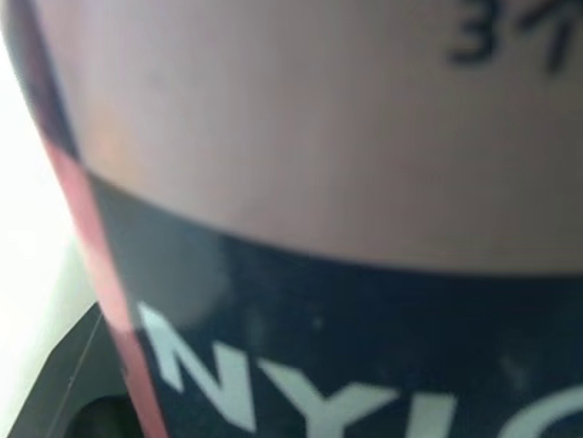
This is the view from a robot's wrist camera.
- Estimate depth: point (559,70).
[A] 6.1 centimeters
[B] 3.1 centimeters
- B
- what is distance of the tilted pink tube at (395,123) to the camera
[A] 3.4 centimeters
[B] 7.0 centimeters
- A
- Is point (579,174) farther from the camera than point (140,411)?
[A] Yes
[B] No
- B
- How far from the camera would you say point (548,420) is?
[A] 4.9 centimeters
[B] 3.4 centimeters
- A
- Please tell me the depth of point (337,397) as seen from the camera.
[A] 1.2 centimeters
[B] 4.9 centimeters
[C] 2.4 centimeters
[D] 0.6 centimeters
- B
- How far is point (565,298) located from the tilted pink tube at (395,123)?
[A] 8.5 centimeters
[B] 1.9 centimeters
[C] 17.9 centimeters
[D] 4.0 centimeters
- B
